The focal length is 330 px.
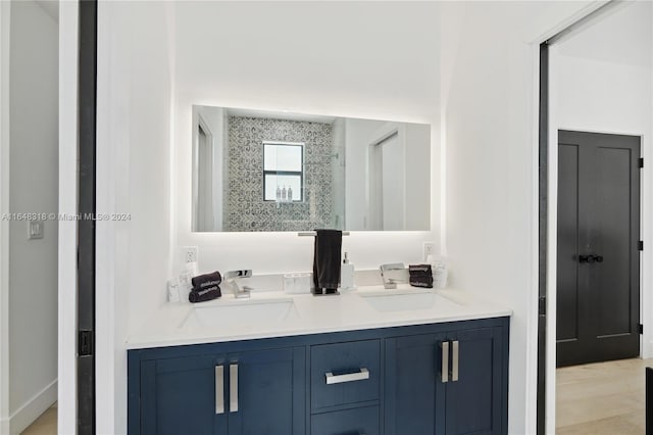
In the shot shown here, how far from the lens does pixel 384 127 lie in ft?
7.01

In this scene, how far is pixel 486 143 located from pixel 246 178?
4.41 feet

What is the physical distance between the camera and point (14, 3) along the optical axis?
3.46ft

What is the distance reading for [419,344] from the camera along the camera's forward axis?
145 cm

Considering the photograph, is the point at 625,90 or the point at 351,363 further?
the point at 625,90

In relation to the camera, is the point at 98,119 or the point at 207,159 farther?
the point at 207,159

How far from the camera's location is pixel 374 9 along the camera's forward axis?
2.13 meters

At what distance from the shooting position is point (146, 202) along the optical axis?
4.54ft

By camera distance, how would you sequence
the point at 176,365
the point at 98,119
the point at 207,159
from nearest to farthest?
the point at 98,119, the point at 176,365, the point at 207,159

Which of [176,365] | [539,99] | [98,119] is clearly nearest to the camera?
[98,119]

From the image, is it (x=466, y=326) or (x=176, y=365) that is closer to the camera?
(x=176, y=365)

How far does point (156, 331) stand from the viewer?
1.26 m

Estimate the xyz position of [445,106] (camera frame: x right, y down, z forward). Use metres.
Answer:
(0.81, -0.75, 2.21)

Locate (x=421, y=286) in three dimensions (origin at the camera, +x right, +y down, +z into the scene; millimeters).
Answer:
(597, 431, 2043)

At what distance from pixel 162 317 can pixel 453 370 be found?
1.32 m

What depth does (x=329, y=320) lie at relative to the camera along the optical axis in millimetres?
1422

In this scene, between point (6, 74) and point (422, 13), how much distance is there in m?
2.23

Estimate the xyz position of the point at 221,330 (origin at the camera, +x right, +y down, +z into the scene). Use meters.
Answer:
(-0.41, 0.45, 1.29)

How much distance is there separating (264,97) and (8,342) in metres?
1.60

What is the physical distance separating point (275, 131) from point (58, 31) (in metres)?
1.09

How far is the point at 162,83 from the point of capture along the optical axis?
164 cm

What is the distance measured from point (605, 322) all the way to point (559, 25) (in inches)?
106

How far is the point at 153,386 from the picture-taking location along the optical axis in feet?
3.93
